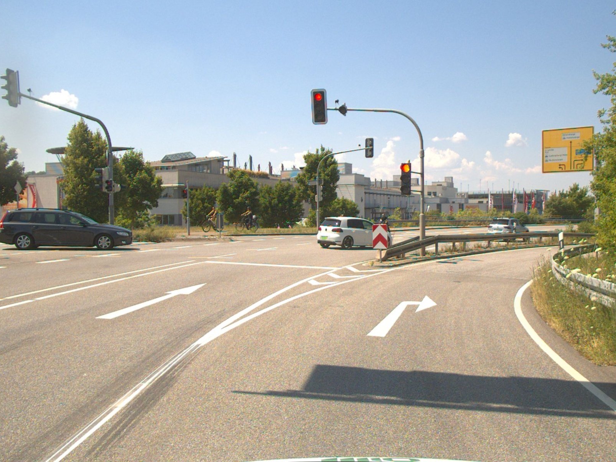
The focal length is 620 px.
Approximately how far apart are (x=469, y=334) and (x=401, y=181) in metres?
14.7

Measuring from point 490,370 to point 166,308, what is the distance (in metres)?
5.42

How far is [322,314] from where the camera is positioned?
995 cm

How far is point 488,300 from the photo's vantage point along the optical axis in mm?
12198

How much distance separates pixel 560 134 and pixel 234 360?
164 ft

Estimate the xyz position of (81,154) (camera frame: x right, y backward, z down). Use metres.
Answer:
(-17.47, -48.91, -5.61)

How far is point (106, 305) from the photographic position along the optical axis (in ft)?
33.0

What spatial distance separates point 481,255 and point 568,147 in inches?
1166

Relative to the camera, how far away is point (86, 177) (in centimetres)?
4860

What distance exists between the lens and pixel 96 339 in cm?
760

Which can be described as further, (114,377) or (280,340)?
(280,340)

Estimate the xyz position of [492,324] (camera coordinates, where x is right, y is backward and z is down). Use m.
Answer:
(2.82, -9.40, 1.37)

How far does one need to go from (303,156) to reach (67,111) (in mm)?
37339

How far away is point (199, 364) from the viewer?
644 cm

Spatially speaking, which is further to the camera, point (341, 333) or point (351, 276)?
point (351, 276)

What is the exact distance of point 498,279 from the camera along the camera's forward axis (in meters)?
16.5

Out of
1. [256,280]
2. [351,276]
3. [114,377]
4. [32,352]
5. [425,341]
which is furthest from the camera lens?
[351,276]

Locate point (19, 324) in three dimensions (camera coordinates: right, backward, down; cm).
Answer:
(-379, -837, 118)

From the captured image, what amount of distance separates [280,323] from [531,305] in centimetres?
529

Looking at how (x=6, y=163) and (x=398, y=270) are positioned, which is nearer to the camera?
(x=398, y=270)

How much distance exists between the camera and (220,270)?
652 inches

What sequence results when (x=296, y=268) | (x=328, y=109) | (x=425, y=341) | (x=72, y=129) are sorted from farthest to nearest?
(x=72, y=129) → (x=328, y=109) → (x=296, y=268) → (x=425, y=341)

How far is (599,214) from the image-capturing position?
13874 millimetres
